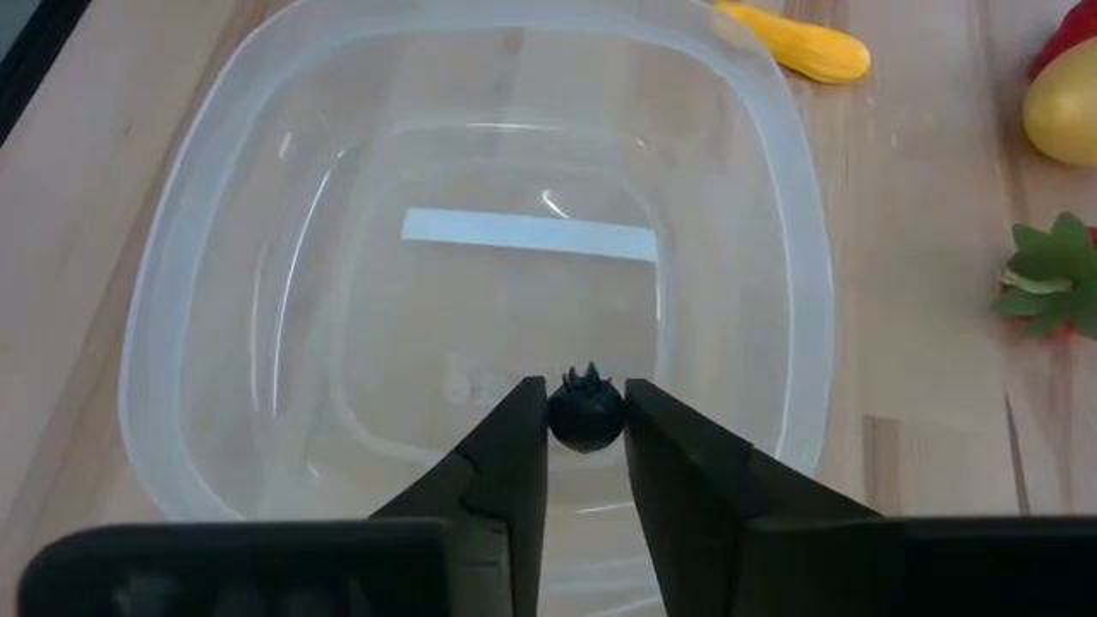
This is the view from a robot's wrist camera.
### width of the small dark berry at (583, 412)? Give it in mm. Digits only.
15

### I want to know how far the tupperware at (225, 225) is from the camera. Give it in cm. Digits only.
19.8

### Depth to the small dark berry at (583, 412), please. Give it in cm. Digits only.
10.4

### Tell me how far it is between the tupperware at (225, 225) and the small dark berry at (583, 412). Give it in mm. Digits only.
160

